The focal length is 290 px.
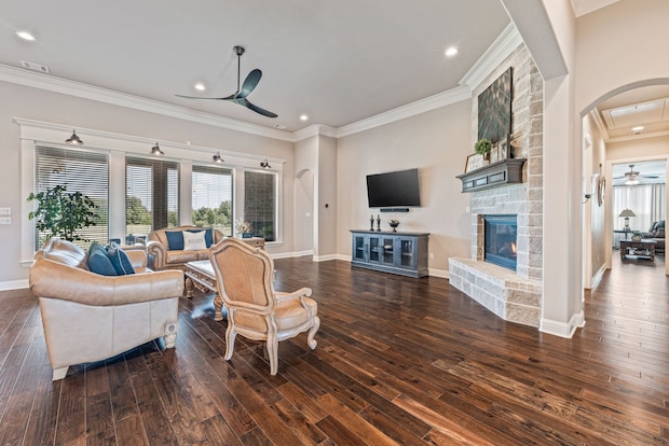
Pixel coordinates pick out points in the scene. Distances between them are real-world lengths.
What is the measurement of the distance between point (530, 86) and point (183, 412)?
4.38 metres

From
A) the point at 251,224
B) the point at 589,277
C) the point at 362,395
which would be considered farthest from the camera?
the point at 251,224

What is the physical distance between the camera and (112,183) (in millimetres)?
5299

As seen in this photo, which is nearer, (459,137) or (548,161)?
(548,161)

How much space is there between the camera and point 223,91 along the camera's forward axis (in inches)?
202

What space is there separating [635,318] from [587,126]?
2772 millimetres

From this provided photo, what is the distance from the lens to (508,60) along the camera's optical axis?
378 centimetres

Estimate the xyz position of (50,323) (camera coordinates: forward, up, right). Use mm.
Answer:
(2025, -721, -2036)

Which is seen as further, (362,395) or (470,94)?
(470,94)

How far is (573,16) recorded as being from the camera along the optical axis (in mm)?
2912

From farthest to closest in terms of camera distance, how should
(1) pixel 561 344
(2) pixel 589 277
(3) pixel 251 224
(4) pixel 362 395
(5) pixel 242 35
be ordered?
1. (3) pixel 251 224
2. (2) pixel 589 277
3. (5) pixel 242 35
4. (1) pixel 561 344
5. (4) pixel 362 395

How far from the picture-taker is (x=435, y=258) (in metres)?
5.62

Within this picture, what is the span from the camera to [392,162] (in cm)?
639

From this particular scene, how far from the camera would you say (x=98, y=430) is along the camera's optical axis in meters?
1.57

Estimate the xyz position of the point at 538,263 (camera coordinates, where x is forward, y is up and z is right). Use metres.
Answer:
(3.12, -0.44, 2.20)

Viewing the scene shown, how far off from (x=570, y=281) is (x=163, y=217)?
6677 millimetres

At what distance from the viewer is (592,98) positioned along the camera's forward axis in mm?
2895

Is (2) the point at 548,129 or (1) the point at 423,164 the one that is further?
(1) the point at 423,164

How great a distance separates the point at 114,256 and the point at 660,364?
4784 millimetres

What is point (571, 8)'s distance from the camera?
9.24 feet

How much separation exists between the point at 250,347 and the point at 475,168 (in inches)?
156

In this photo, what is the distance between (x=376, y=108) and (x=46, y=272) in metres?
5.77

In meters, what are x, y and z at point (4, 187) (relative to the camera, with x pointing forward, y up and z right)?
(4.37, 0.54, -5.11)
